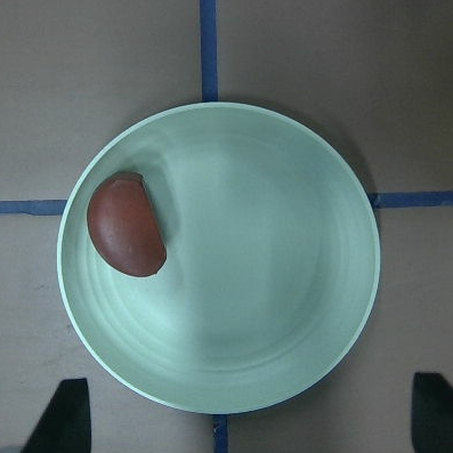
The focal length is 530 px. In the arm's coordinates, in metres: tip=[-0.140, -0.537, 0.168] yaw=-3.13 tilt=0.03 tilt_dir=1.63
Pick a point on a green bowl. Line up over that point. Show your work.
Green bowl: at (257, 302)
Where the gripper would land: (226, 248)
Error right in the image: about 0.020 m
Error up in the image: about -0.037 m
Image right, in the arm's axes = (cos(yaw), sin(yaw)) = (cos(-3.13), sin(-3.13)) = (-1.000, -0.012)
Image up, in the arm's axes = (-sin(yaw), cos(yaw)) = (0.012, -1.000)
Move = error right * image right + error up * image up = 0.020 * (-1.000, -0.012) + (-0.037) * (0.012, -1.000) = (-0.020, 0.037) m
Goal = tip + move = (-0.140, -0.537) + (-0.020, 0.037) = (-0.160, -0.500) m
Length of the move = sqrt((-0.020)^2 + 0.037^2) = 0.042 m
Already lined up (within 0.02 m)? 0.042 >= 0.02, so no
